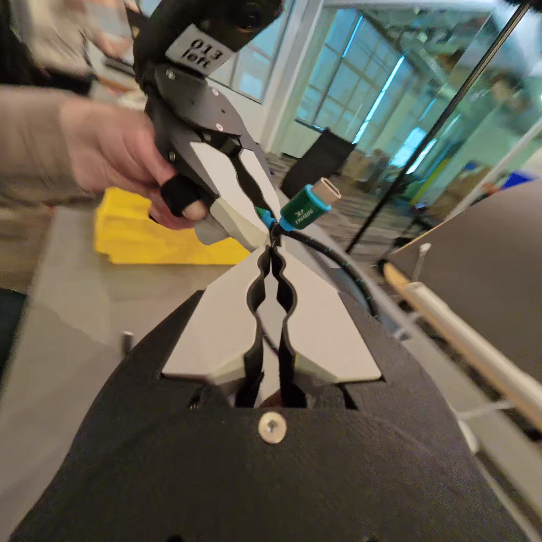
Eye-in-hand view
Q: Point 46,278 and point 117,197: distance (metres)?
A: My estimate is 0.217 metres.
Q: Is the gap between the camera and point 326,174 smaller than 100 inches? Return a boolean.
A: true
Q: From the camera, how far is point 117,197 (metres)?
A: The camera is 0.469 metres from point 117,197.
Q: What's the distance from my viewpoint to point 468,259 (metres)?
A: It's 0.362 metres away.
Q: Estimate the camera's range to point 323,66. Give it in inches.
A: About 178.7 inches.
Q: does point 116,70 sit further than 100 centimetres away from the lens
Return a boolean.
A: true
